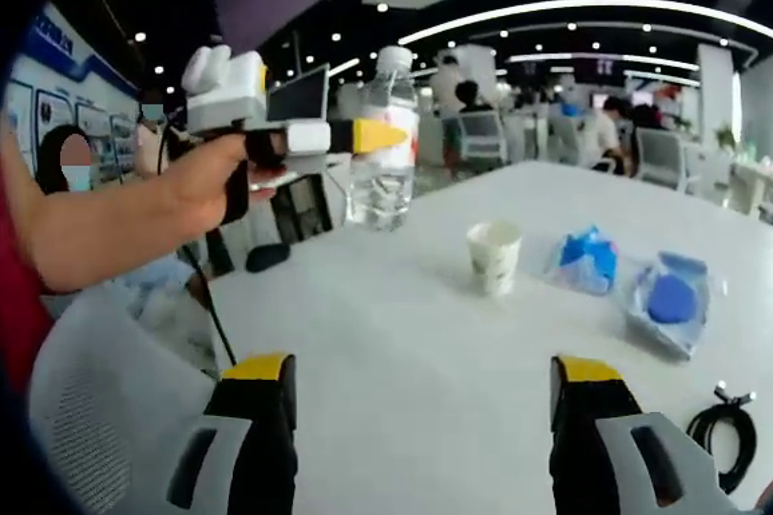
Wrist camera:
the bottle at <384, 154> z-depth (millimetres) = 238
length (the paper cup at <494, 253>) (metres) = 0.10
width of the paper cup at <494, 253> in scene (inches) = 2
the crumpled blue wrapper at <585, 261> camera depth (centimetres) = 33
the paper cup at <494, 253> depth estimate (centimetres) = 33
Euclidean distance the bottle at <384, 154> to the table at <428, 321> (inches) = 8
